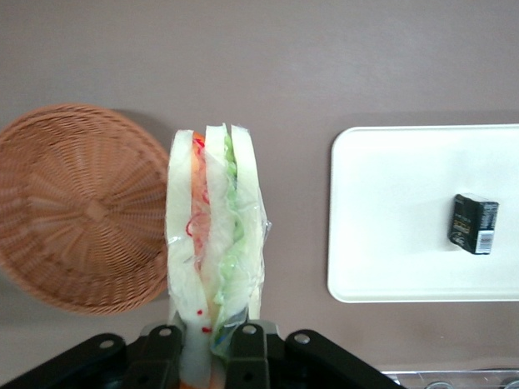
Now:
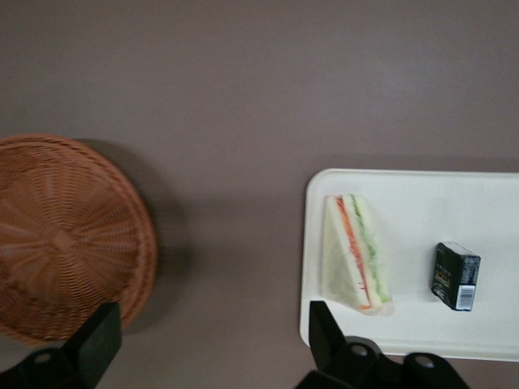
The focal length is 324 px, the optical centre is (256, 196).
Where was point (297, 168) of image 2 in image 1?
[322, 128]
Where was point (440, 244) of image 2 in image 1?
[458, 195]
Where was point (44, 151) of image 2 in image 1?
[75, 121]
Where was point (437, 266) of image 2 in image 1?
[456, 215]
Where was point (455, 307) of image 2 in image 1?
[475, 251]
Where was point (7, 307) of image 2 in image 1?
[46, 278]
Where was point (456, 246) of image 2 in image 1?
[473, 195]
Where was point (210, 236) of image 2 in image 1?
hidden
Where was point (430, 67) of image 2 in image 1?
[448, 22]
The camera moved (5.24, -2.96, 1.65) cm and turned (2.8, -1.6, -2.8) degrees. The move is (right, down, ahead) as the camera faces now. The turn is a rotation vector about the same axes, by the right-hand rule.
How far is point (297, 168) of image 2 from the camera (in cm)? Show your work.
Same point in image 1: (322, 128)
Lens distortion: small
Corrected for the turn = (322, 128) rotated by (-2.8, 1.6, 2.8) degrees = (334, 148)
Disparity in x = 334 - 297 = 37 px
Pixels from centre = 334 - 256 = 78 px
Depth = (focal length · move right - pixels from centre · move ahead) / disparity = (324 · 5.24 - 78 · 1.65) / 37 = (1697.76 - 128.7) / 37 = 1569.06 / 37 = 42.4 cm
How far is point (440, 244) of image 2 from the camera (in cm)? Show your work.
Same point in image 1: (458, 195)
Lens distortion: small
Corrected for the turn = (458, 195) rotated by (-2.8, 1.6, 2.8) degrees = (471, 221)
Disparity in x = 471 - 440 = 31 px
Pixels from centre = 471 - 256 = 215 px
Depth = (focal length · move right - pixels from centre · move ahead) / disparity = (324 · 5.24 - 215 · 1.65) / 31 = (1697.76 - 354.75) / 31 = 1343.01 / 31 = 43.3 cm
